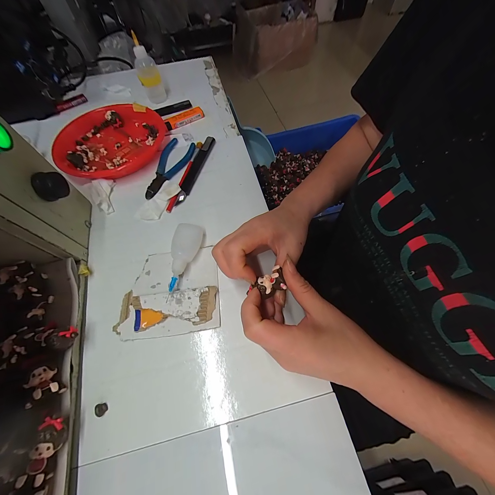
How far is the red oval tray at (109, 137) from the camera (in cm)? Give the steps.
Opposite edges: (54, 162), (164, 122)
Physical size across the line of sight ≈ 19.8 cm
Size in the image = sqrt((164 - 54)^2 + (162 - 122)^2) = 117 px
Focal length ≈ 220 px
Depth = focal length * physical size / size in the image = 220 * 19.8 / 117 = 37.2 cm
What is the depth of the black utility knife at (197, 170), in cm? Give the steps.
Opposite edges: (211, 136), (176, 205)
Physical size across the line of sight ≈ 12.2 cm
Size in the image = sqrt((211 - 176)^2 + (205 - 136)^2) = 77 px
Depth = focal length * physical size / size in the image = 220 * 12.2 / 77 = 34.9 cm
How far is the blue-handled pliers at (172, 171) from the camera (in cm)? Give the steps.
Opposite edges: (145, 194), (195, 145)
Physical size across the line of sight ≈ 11.4 cm
Size in the image = sqrt((195 - 145)^2 + (194 - 145)^2) = 70 px
Depth = focal length * physical size / size in the image = 220 * 11.4 / 70 = 35.8 cm
